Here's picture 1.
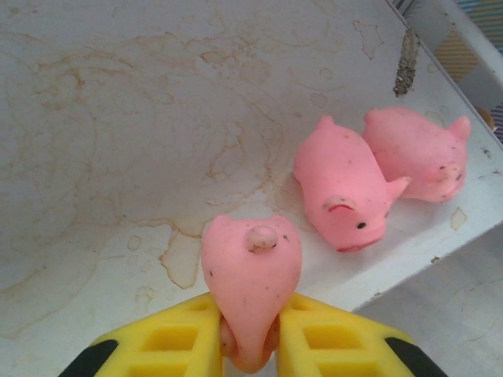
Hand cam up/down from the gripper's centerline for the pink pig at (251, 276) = up
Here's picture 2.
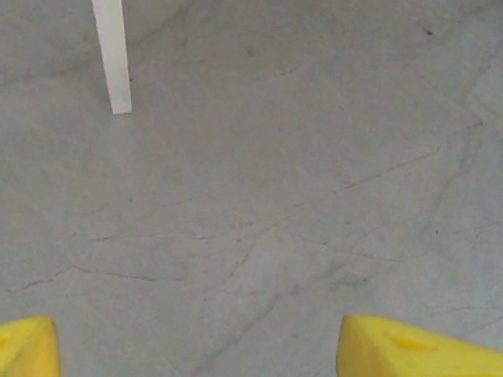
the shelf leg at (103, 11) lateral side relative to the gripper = left
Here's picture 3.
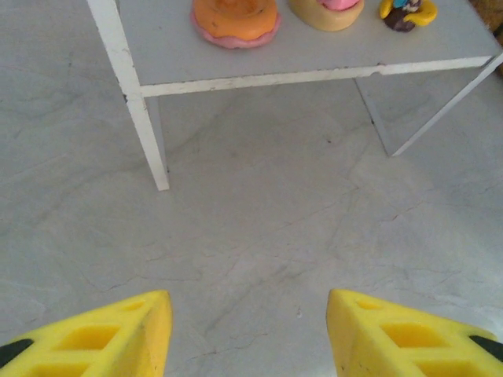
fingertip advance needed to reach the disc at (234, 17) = 15.8 cm
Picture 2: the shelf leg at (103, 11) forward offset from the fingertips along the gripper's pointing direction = 15.4 cm
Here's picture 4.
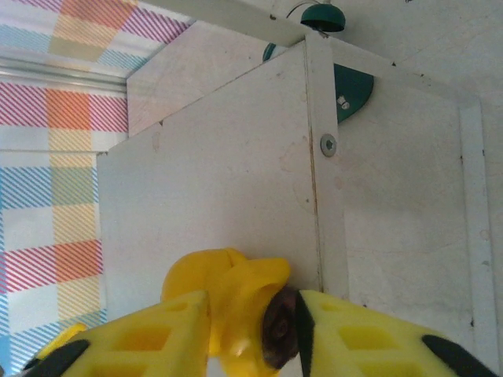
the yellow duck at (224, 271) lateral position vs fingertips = left by 1.0 cm
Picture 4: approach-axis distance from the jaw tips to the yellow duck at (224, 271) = 1.6 cm
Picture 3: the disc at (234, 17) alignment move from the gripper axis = left by 0.8 cm, up by 8.5 cm
